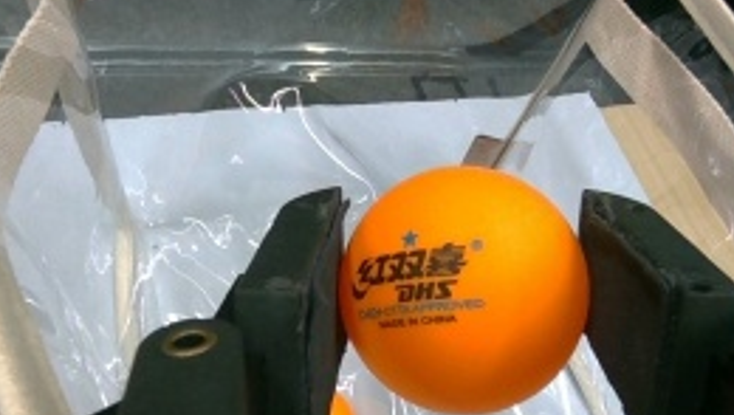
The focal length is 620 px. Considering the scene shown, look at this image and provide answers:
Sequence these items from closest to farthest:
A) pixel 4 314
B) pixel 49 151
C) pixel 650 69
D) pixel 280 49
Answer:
pixel 4 314, pixel 650 69, pixel 280 49, pixel 49 151

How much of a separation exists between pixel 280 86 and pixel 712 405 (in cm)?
28.8

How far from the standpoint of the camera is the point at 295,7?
0.934ft

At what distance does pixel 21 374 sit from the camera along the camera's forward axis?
0.094 meters

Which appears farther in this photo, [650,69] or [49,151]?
[49,151]

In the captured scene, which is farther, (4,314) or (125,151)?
(125,151)

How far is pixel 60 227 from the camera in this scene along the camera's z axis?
331 millimetres

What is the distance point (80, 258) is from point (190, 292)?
0.058m

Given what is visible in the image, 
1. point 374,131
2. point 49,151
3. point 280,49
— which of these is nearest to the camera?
point 280,49

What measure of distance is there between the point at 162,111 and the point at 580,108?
304 millimetres

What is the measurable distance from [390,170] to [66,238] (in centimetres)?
18.6

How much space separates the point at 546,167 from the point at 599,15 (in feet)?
0.612

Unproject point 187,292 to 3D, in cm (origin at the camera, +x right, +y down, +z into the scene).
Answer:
(-9.1, 4.3, 32.3)

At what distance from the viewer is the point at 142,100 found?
316mm

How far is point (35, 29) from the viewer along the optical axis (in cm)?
17.7

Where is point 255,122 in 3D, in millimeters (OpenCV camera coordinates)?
(-67, -52, 380)

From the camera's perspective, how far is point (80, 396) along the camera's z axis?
289mm

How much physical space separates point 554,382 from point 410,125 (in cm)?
18.8

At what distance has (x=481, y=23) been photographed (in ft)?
0.991

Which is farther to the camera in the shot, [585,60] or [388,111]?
[388,111]

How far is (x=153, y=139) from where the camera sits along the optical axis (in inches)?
14.42

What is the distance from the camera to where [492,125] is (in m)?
0.429

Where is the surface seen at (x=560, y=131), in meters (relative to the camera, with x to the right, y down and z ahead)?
(0.144, -0.057, 0.446)
